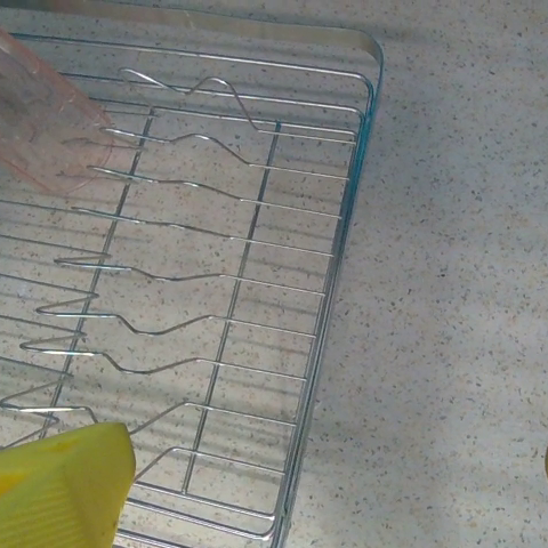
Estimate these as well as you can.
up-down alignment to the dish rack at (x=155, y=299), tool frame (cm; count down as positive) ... 9.8
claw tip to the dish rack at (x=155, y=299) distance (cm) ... 29.5
